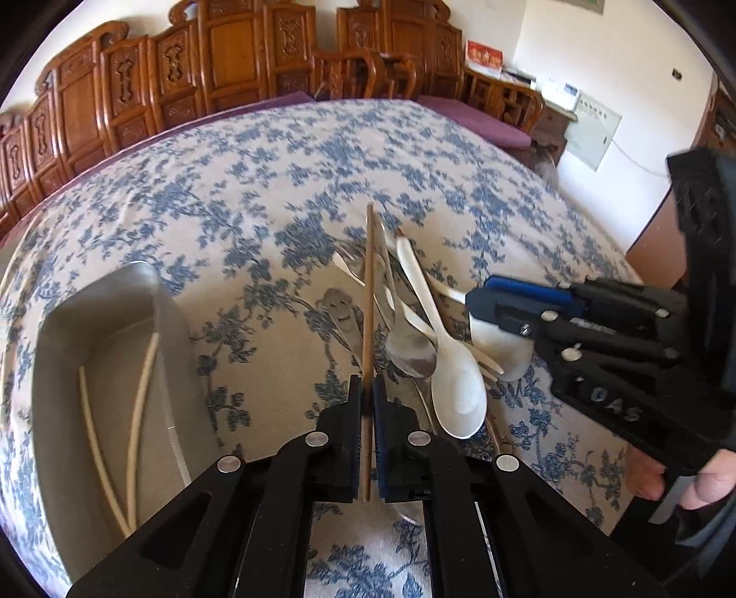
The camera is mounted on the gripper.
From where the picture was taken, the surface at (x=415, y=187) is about 29.8 cm away.
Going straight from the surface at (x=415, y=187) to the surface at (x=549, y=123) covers 146.6 cm.
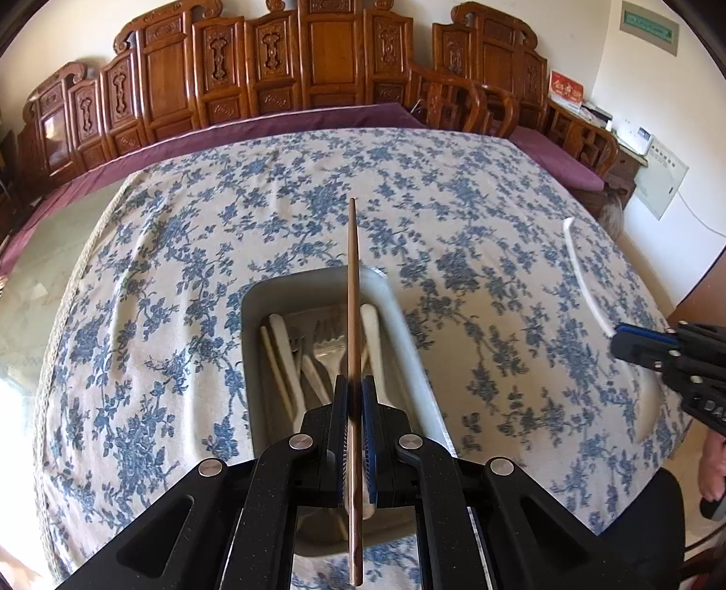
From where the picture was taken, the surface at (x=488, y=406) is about 23.2 cm away.
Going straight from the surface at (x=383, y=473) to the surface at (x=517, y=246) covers 39.2 cm.
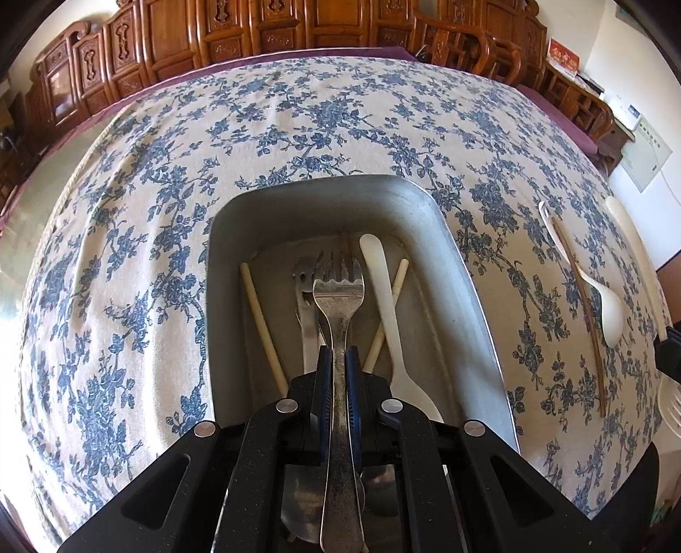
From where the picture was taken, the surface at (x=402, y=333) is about 15.8 cm away.
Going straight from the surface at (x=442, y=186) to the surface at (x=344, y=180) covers 12.5 cm.
